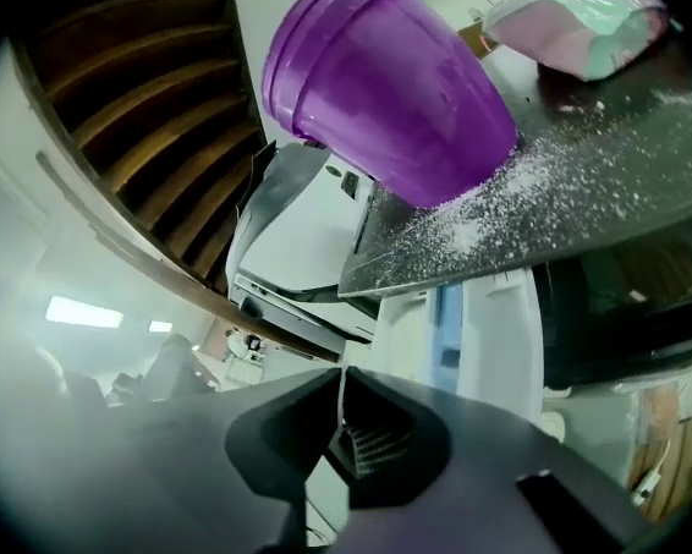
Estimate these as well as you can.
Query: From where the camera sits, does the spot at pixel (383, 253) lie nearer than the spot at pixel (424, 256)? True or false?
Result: False.
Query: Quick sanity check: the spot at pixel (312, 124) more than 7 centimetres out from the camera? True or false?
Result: True.
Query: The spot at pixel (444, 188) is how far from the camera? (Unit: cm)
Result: Depth: 13.4 centimetres.
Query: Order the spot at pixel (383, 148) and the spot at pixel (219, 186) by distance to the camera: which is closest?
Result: The spot at pixel (383, 148) is closer to the camera.
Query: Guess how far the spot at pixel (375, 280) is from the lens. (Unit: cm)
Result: About 18.3 centimetres.
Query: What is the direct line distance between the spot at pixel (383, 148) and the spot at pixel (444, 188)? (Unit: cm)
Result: I'd say 6.0 centimetres.
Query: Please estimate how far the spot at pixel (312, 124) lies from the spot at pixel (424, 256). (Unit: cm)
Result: About 14.3 centimetres.
